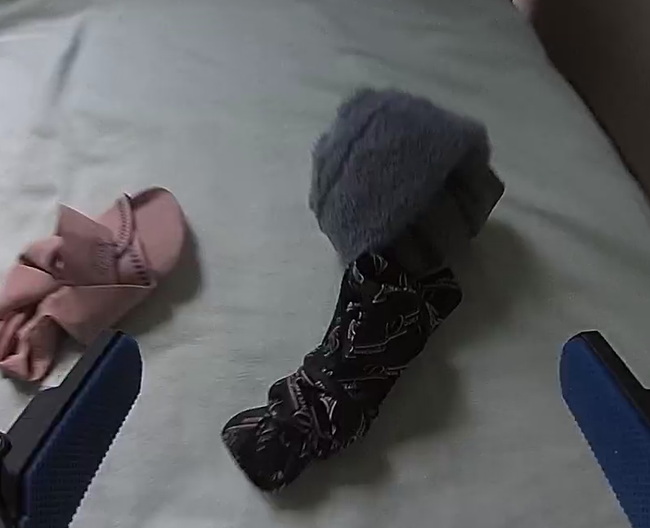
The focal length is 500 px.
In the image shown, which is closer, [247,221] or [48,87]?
[247,221]

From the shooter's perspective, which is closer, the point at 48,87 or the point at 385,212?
the point at 385,212

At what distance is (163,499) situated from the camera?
7.62 inches

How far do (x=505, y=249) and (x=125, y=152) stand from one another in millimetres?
240

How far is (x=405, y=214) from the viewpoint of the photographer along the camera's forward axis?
0.191 meters

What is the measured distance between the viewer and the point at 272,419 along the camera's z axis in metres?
0.180

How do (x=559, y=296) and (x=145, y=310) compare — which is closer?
(x=559, y=296)

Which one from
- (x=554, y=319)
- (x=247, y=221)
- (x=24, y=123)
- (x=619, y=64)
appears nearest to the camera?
(x=554, y=319)

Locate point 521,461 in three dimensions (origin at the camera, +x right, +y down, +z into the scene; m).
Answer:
(0.079, 0.084, 0.186)

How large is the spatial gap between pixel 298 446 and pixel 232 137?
0.198 metres

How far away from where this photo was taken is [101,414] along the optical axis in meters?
0.093

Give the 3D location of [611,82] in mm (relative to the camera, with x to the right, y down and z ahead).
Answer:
(327, -196, 476)

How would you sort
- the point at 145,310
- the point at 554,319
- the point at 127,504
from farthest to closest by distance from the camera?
the point at 145,310 > the point at 554,319 > the point at 127,504

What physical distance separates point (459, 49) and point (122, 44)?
11.10 inches

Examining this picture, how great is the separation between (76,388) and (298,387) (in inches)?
4.15

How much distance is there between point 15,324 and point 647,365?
12.48 inches

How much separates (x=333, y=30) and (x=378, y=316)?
261mm

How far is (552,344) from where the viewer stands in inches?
8.30

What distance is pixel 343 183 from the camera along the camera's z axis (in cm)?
20.0

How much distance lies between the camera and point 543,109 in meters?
0.288

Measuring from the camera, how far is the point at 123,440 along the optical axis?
0.209 m

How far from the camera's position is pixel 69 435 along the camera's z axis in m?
0.080

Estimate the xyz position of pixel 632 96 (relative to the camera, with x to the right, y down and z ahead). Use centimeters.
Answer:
(33.1, -17.0, 44.5)
